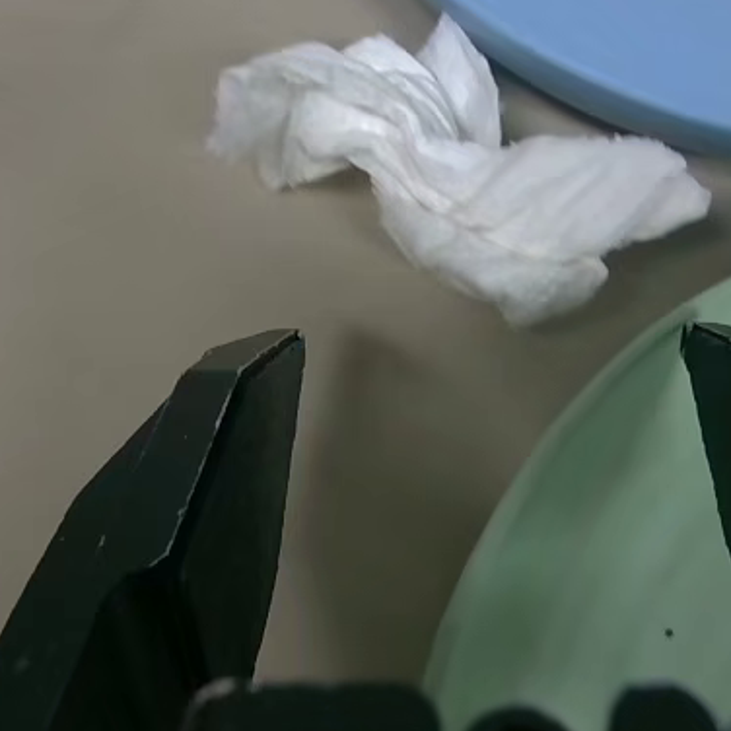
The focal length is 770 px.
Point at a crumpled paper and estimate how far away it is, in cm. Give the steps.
Position in the image: (446, 181)
Edges: (271, 52), (618, 247)
Size in pixels = sqrt((618 - 271)^2 + (247 - 52)^2) = 398 px
Actual size: about 6.0 cm
Depth = focal length * actual size / size in pixels = 770 * 6.0 / 398 = 11.6 cm
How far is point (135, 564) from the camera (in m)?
0.060
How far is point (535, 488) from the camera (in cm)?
11.0
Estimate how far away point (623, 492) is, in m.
0.113
